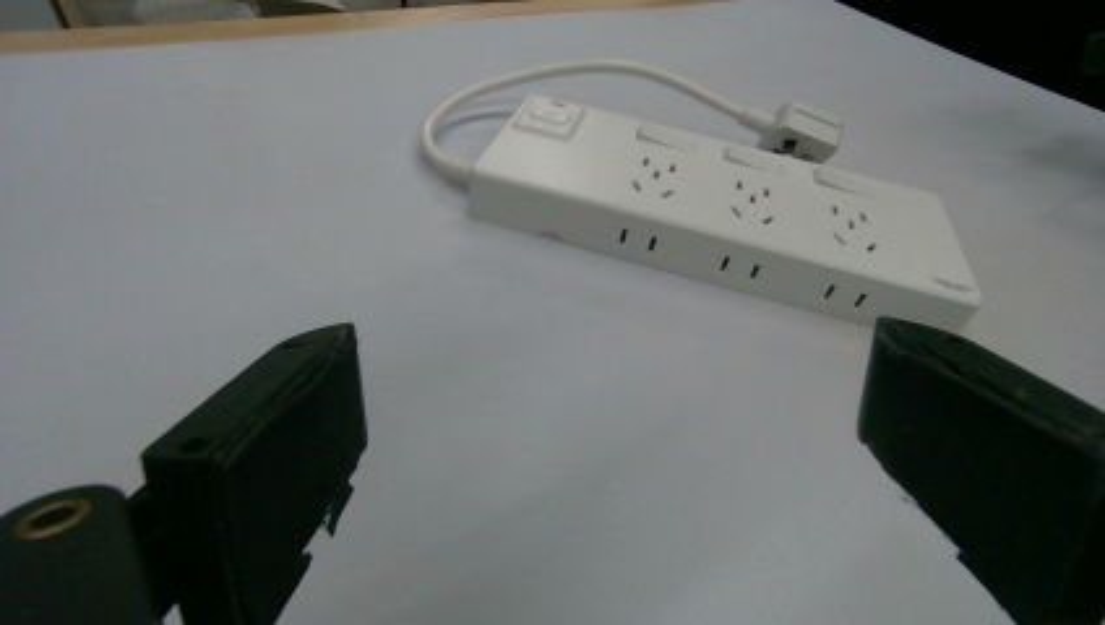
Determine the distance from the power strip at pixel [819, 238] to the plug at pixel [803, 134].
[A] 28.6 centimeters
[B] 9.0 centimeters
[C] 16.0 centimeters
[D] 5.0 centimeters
[B]
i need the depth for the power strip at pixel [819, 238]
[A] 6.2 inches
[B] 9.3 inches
[B]
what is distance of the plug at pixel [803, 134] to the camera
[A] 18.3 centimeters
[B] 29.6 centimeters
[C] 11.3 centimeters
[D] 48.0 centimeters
[B]
